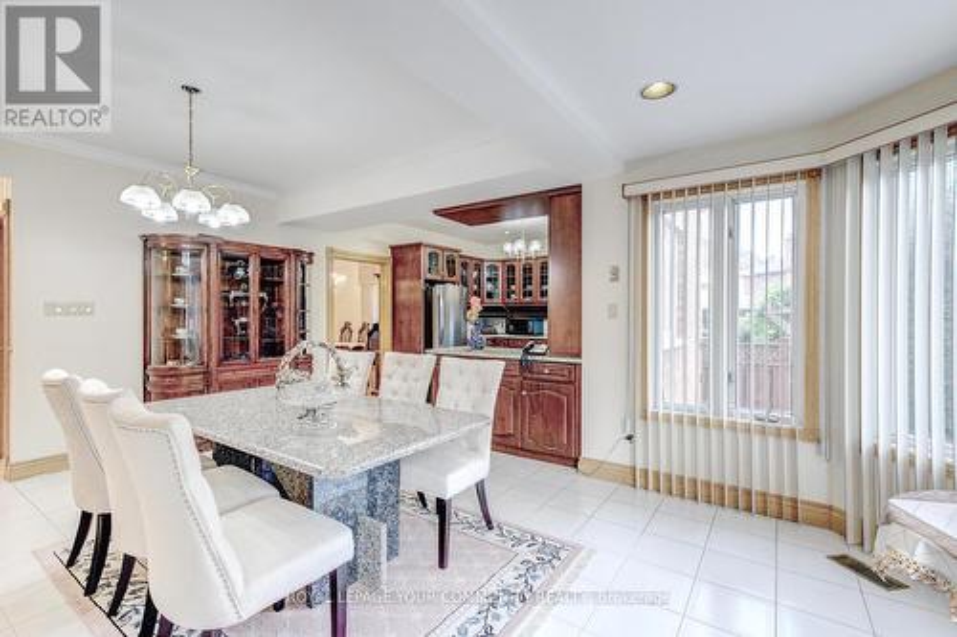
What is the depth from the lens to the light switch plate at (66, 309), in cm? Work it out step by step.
Edges: (43, 309), (94, 309)
Real size across the line of sight ≈ 39.6 cm
Apparent size = 94 - 43 = 51 px
Focal length ≈ 450 px
Distance from the camera = focal length × real size / apparent size = 450 × 39.6 / 51 = 349.4 cm
